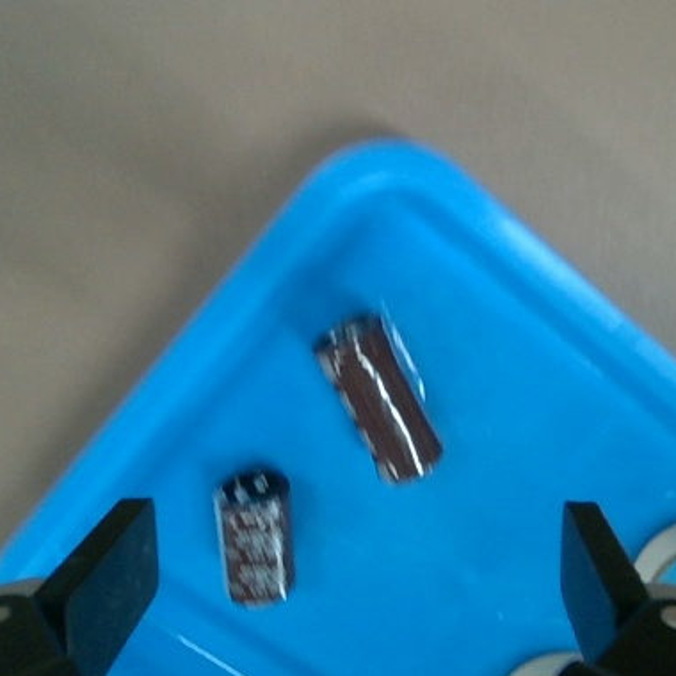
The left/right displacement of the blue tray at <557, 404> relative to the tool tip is 75 millimetres to the right.
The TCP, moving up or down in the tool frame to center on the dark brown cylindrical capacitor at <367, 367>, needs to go 22 millimetres up.
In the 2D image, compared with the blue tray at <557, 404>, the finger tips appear lower.
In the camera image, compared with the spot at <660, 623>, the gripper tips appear higher.
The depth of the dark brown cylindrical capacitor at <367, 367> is 251 millimetres.
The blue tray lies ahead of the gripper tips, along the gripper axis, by 125 millimetres.
